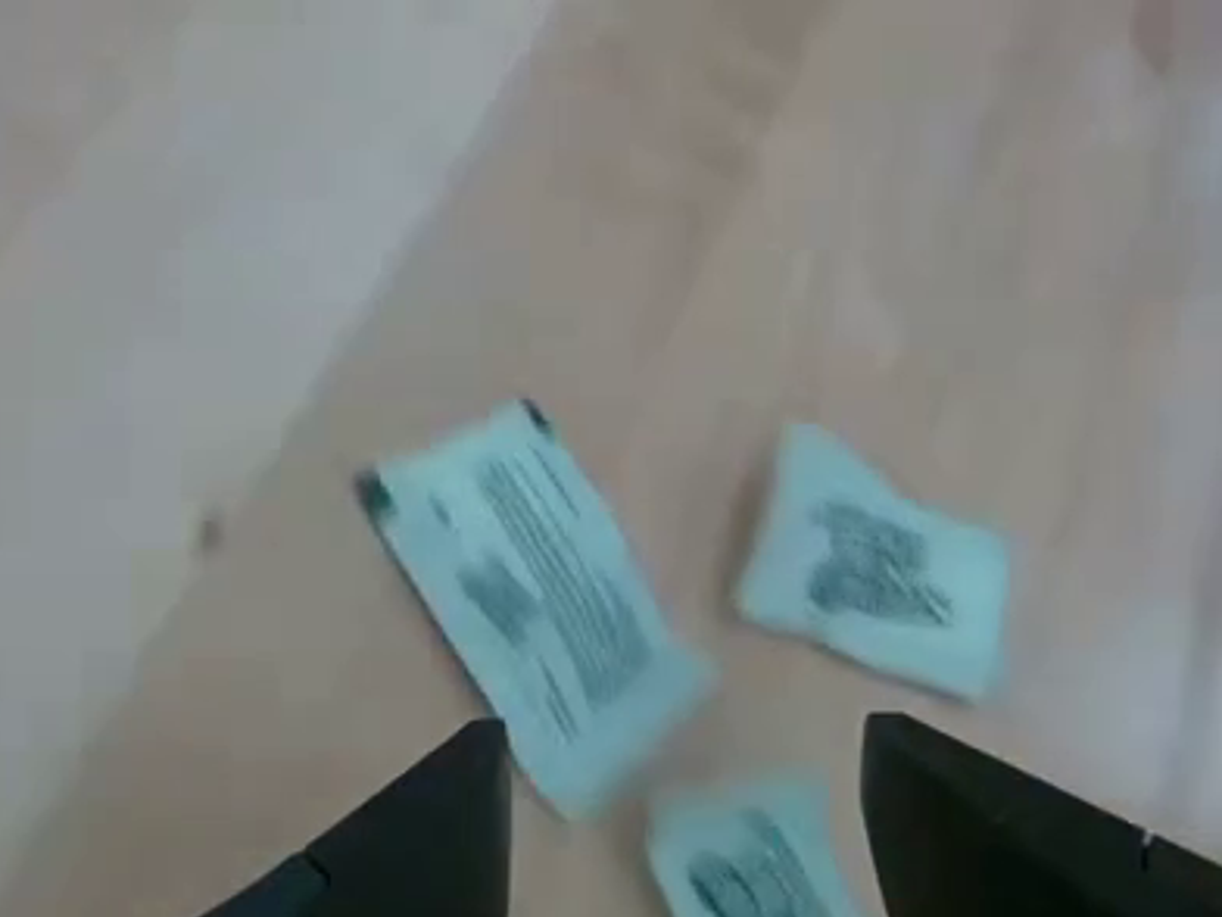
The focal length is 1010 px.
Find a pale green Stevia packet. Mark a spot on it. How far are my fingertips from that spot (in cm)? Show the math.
Where the fingertips would meet: at (682, 748), depth ≈ 11.0 cm
Pale green Stevia packet: at (487, 509), depth ≈ 16.0 cm
Ahead = object depth − fingertip depth = 16.0 − 11.0 = 5.0 cm
Right of the fingertips ≈ -2.6 cm
Down from the fingertips ≈ -2.9 cm
Straight-line distance = √(ahead² + right² + down²) = √(5.0² + (-2.6)² + (-2.9)²) = 6.3 cm
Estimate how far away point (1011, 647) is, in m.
0.199
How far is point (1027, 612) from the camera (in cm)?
20.3
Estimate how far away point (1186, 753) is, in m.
0.212
